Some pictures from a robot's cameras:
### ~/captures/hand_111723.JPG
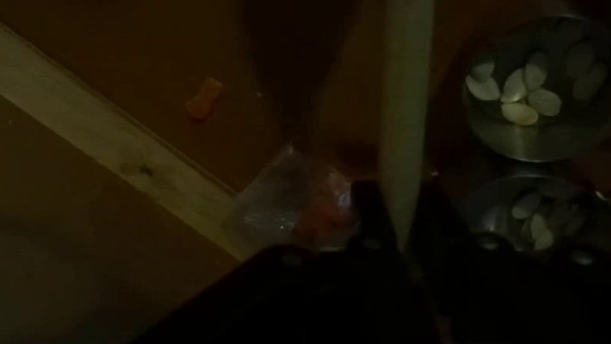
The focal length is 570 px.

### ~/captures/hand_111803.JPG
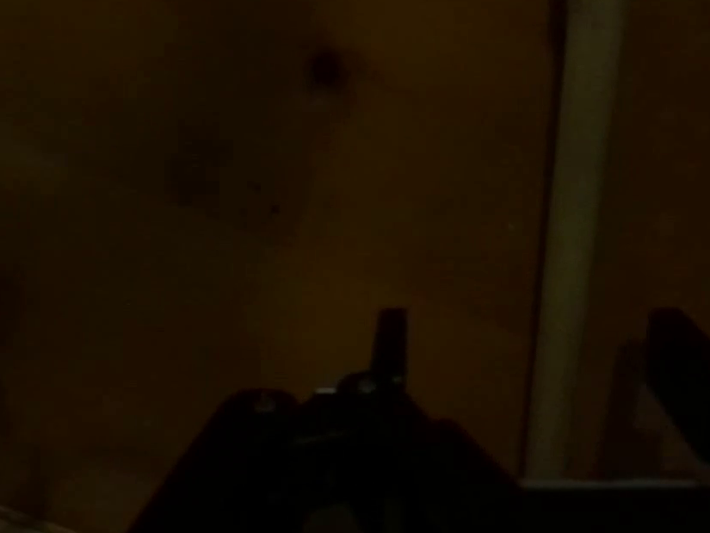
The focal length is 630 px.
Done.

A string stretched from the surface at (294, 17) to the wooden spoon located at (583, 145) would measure 7.7cm.
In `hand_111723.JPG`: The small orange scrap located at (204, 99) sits 32.5cm from the camera.
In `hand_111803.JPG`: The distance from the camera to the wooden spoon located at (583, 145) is 15.2cm.
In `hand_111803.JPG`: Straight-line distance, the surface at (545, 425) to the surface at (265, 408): 10.9cm.
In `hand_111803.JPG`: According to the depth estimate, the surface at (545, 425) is 19.1cm from the camera.
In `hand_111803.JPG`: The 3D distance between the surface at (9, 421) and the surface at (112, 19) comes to 14.5cm.
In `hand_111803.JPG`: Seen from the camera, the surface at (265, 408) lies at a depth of 11.5cm.
